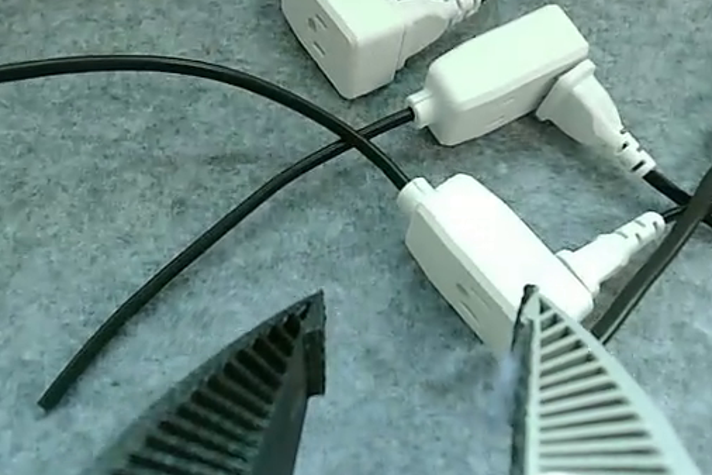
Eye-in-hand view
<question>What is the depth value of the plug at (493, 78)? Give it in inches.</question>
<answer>Roughly 7 inches</answer>
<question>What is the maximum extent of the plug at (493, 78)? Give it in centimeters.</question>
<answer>Roughly 6 centimeters</answer>
